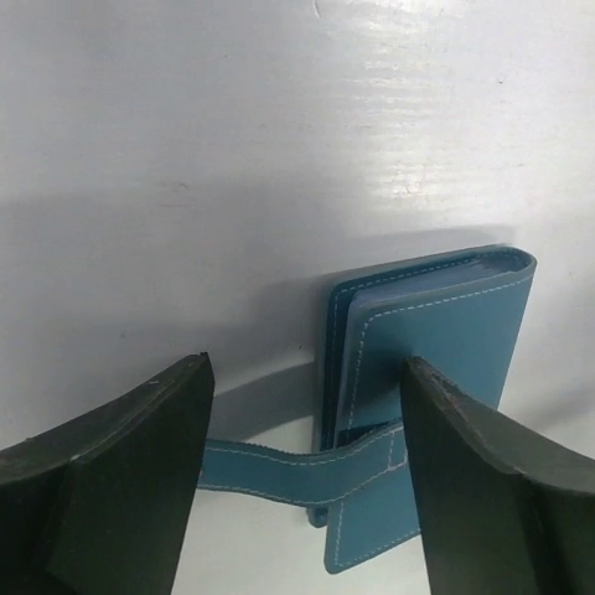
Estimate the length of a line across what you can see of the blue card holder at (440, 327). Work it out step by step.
True size ~ 9.6 cm
Edge pixels: (297, 506), (464, 249)
Size in pixels = sqrt((464 - 297)**2 + (506 - 249)**2) = 306 px
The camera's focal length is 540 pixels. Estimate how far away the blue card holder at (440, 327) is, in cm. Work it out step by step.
Distance from the camera = focal length * true size / size in pixels = 540 * 9.6 / 306 = 16.9 cm
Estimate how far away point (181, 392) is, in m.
0.12
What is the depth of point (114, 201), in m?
0.12
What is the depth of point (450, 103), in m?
0.15
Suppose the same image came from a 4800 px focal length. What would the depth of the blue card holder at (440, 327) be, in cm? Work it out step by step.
Distance from the camera = focal length * true size / size in pixels = 4800 * 9.6 / 306 = 150.6 cm
